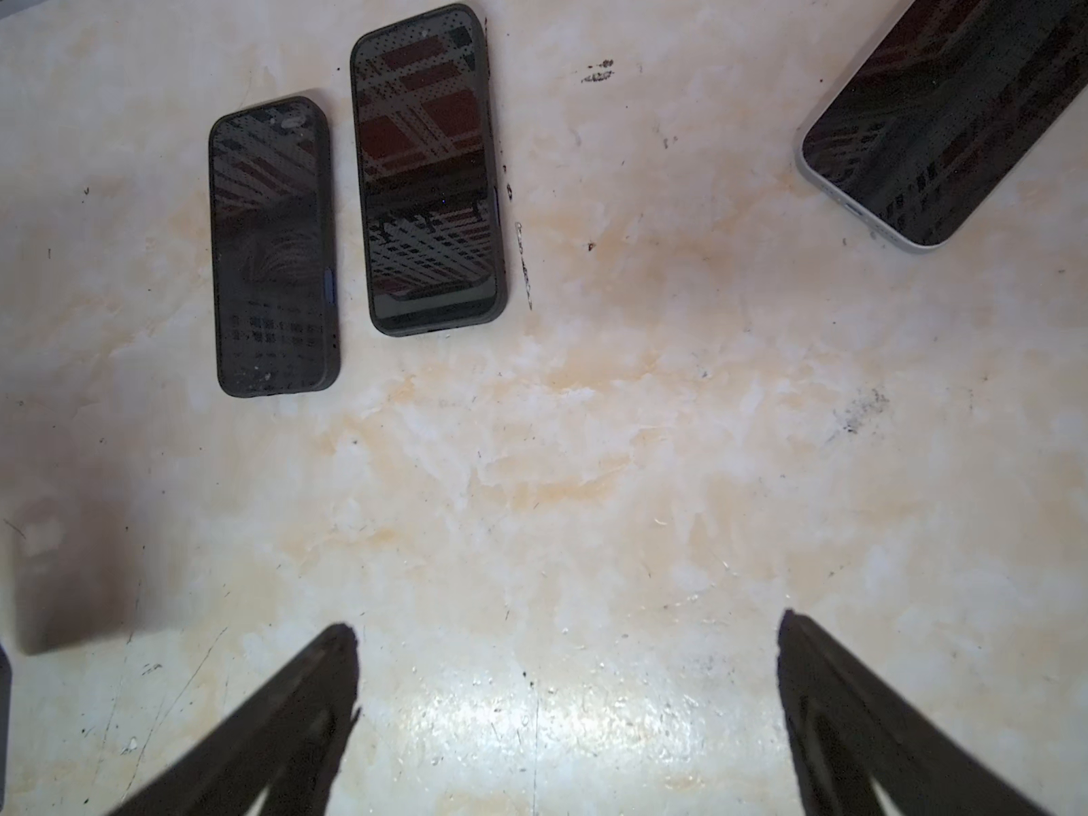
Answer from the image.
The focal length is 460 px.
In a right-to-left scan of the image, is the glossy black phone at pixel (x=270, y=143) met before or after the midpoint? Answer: after
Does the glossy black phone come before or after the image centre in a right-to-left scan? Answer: after
